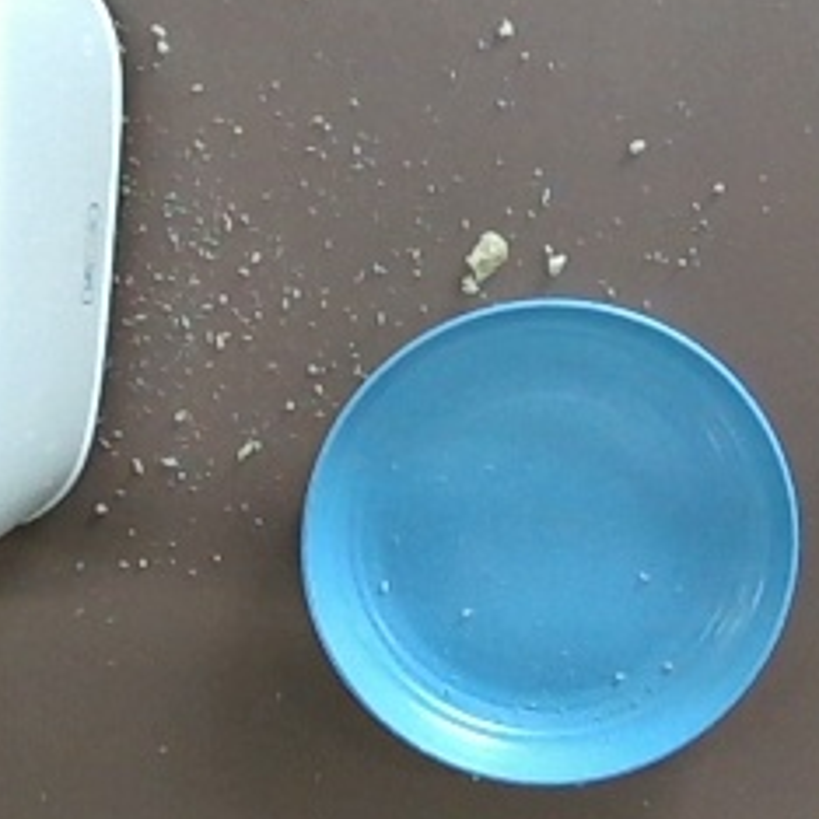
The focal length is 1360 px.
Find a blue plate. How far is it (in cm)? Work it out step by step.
Position in the image: (551, 505)
Opposite edges: (306, 542), (796, 542)
Apparent size = 796 − 306 = 490 px
Physical size ≈ 19.6 cm
Distance from the camera = focal length × physical size / apparent size = 1360 × 19.6 / 490 = 54.4 cm
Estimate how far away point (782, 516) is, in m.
0.541
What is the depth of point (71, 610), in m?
0.562
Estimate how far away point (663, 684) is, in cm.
56.1
